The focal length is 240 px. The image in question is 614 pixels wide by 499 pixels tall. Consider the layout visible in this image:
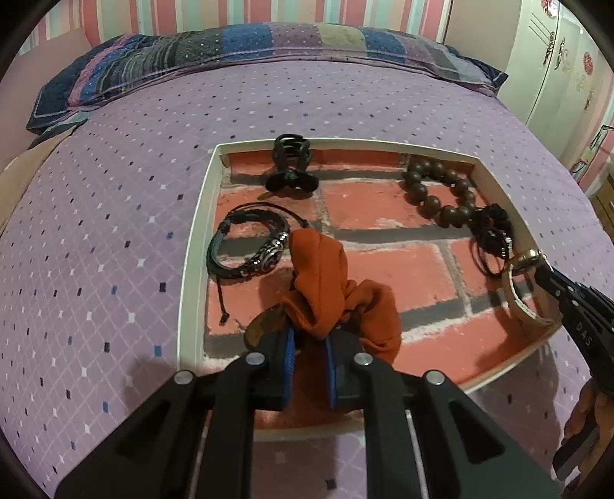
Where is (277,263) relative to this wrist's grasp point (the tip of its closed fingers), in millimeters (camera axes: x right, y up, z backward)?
(-22, 27, -43)

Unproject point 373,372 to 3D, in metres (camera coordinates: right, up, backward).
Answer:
(0.021, -0.039, -0.067)

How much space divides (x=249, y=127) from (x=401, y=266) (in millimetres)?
267

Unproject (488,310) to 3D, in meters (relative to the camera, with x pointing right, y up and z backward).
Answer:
(0.162, -0.052, -0.162)

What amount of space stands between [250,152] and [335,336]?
20.0cm

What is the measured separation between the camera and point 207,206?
18.2 cm

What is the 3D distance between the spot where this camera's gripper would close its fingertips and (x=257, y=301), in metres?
0.04

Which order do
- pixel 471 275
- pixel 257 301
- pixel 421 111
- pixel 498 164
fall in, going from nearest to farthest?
pixel 257 301
pixel 471 275
pixel 498 164
pixel 421 111

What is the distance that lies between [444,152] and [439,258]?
5.88 inches

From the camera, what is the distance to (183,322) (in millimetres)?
117

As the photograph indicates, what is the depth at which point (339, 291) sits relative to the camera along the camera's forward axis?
0.353 ft

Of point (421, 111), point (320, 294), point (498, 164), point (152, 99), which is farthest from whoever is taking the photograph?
point (152, 99)

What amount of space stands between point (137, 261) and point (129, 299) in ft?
0.12

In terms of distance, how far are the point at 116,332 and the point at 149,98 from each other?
61.8cm

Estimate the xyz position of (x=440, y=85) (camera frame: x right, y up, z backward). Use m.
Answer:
(0.485, 0.608, -0.600)

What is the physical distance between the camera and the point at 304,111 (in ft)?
1.06

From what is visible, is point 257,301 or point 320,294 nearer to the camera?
point 320,294

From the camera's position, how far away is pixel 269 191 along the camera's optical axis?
0.716 feet

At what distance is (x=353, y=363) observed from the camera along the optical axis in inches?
2.88

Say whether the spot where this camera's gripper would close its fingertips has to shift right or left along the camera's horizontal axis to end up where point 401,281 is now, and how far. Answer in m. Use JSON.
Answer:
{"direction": "right", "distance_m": 0.074}

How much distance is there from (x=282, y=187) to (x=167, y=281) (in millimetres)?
130

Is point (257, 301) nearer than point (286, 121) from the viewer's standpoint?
Yes

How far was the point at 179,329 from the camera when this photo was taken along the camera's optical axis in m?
0.11

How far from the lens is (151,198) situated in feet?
0.71

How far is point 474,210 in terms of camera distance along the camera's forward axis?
0.677 ft

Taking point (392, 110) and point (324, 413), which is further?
point (392, 110)

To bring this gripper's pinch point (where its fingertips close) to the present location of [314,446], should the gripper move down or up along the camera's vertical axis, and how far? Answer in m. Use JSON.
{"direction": "down", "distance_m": 0.084}
